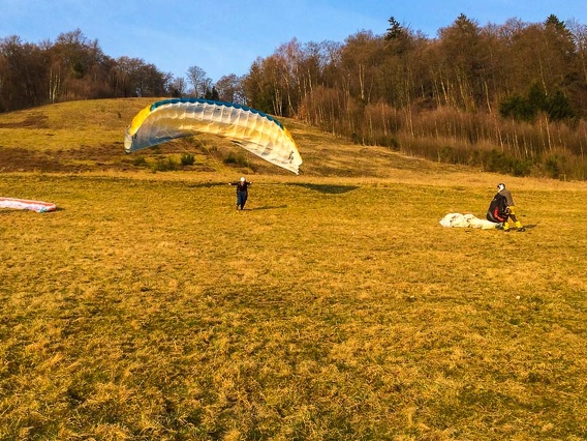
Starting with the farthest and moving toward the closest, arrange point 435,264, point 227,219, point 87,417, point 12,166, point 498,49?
point 498,49
point 12,166
point 227,219
point 435,264
point 87,417

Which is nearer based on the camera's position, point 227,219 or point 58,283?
point 58,283

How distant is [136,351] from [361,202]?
72.3 feet

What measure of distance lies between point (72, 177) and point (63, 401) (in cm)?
2784

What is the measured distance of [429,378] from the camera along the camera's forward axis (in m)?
5.66

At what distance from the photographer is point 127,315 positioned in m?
7.20

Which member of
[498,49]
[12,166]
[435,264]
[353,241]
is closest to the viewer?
[435,264]

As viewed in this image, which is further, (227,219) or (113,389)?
(227,219)

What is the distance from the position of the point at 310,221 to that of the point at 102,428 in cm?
1593

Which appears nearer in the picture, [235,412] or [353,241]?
[235,412]

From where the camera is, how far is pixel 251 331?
269 inches

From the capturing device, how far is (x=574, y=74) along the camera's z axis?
236 feet

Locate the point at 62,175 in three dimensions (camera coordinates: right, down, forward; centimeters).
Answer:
(-1560, -303, 2994)

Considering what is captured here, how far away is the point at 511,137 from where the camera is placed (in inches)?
2606

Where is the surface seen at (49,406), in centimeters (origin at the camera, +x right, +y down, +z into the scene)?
(-244, 184, 451)

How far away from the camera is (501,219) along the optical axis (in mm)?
18379

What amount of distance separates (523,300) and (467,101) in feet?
248

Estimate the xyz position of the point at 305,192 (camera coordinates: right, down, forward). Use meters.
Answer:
(0.72, -1.84, 29.31)

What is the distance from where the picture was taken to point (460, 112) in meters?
71.3

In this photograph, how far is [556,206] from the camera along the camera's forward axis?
27.4 metres

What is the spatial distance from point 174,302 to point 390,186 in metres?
27.1

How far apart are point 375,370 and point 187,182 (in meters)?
26.3

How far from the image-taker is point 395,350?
6.41m
